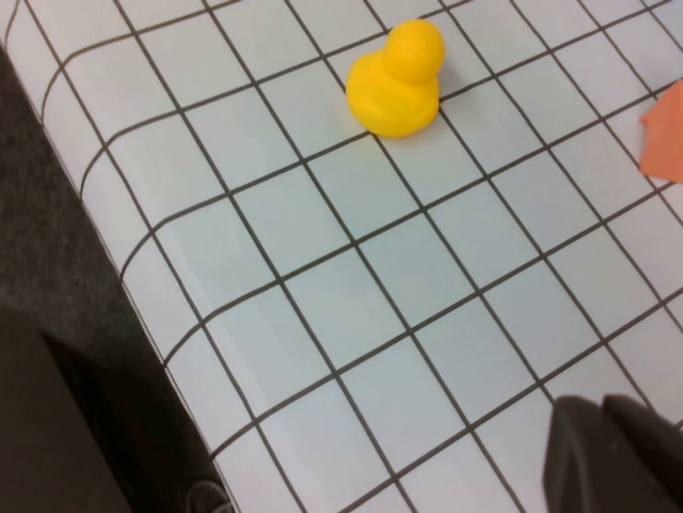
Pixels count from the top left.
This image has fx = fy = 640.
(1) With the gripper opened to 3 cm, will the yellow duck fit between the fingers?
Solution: No
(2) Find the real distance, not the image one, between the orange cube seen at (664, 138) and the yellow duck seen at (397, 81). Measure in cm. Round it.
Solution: 13 cm
